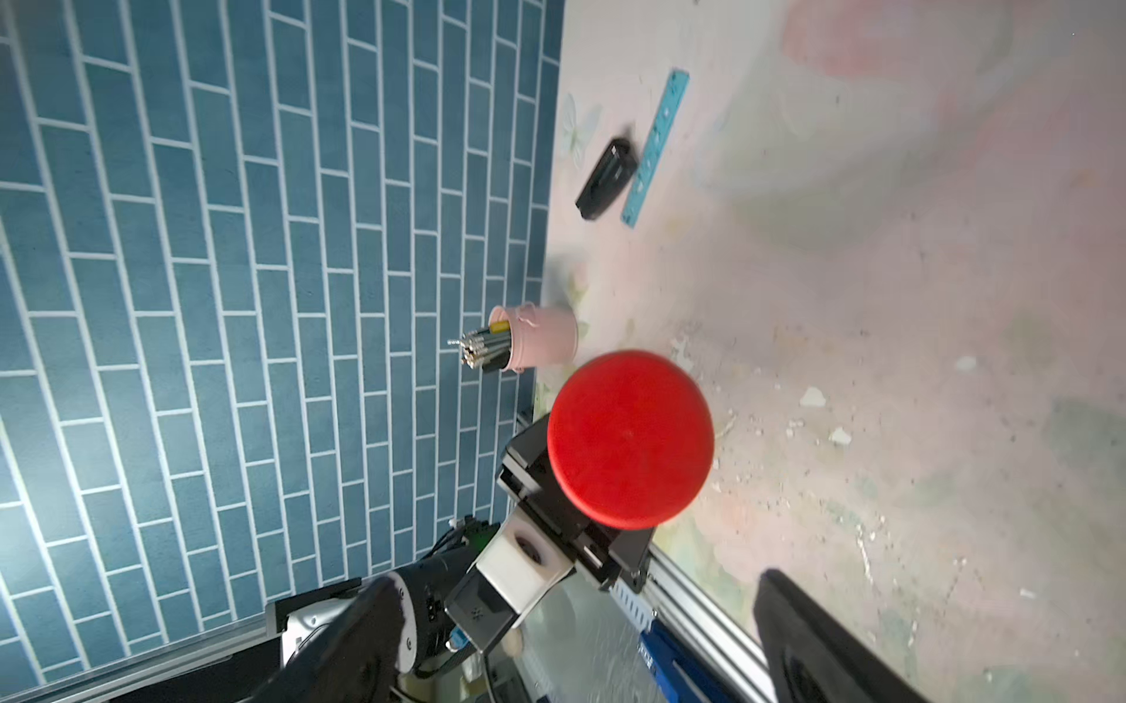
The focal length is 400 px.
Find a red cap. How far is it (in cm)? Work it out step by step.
Pixel: (631, 438)
Endpoints: (548, 449), (714, 430)
Size in the image = sqrt((714 - 548)**2 + (449 - 430)**2) = 167 px
Physical size ~ 6.1 cm
Distance = focal length * physical size / size in the image = 400 * 6.1 / 167 = 14.6 cm
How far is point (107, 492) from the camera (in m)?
0.519
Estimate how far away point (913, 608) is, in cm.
29.6
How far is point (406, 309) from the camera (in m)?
0.654
